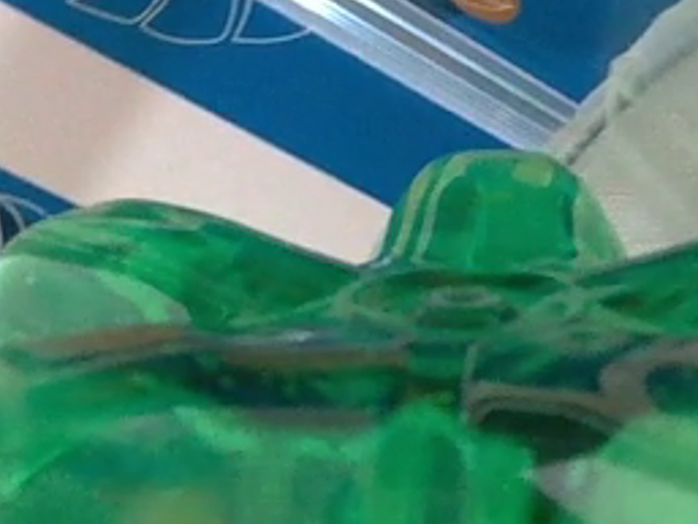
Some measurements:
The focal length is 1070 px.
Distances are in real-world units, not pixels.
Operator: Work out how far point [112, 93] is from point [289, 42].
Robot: 0.140 meters.
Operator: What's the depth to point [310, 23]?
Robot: 0.841 meters.
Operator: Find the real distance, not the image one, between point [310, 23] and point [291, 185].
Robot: 0.129 meters.
